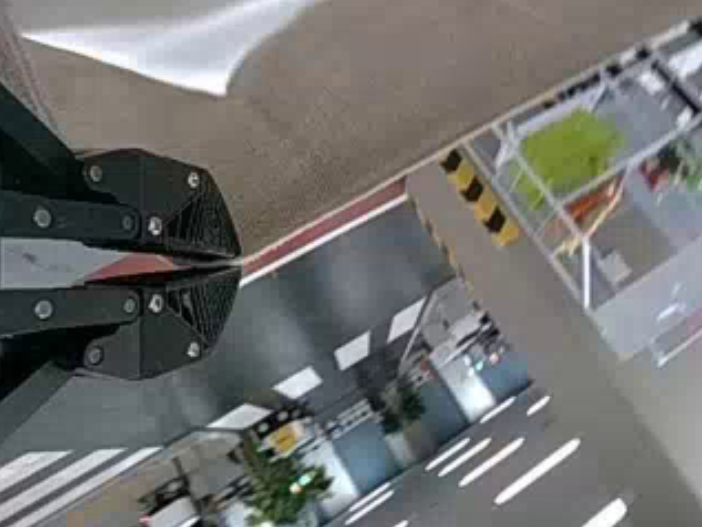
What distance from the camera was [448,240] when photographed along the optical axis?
288.0 cm

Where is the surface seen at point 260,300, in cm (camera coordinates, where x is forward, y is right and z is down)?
(358.0, -64.6, 26.6)

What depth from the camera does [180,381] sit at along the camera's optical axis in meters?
4.211

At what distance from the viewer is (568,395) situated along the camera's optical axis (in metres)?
2.404

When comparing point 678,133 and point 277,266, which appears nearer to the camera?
point 678,133

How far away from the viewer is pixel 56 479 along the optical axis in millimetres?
4670

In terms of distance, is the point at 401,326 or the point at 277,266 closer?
the point at 277,266

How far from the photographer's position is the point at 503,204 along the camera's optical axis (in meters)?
2.198

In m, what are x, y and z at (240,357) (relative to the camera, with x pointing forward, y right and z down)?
(4.550, -1.001, 0.866)

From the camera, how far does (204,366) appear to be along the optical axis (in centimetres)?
419.9

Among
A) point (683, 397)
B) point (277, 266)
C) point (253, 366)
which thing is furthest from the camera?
point (253, 366)

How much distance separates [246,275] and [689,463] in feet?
8.117

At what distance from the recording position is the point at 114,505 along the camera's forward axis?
22.995ft

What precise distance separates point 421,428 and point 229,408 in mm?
8210

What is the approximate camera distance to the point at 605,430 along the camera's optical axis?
2.206 m

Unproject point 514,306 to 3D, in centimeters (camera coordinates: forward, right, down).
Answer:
(247.3, 87.0, 22.9)

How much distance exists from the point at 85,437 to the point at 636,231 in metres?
4.300

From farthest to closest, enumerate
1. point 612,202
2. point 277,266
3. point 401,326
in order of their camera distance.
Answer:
point 401,326, point 277,266, point 612,202

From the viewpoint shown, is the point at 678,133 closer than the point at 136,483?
Yes

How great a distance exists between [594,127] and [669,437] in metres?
1.315

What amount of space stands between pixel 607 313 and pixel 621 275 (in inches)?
24.27

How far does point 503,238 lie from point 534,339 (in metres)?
0.605

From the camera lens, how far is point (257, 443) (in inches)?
323.39
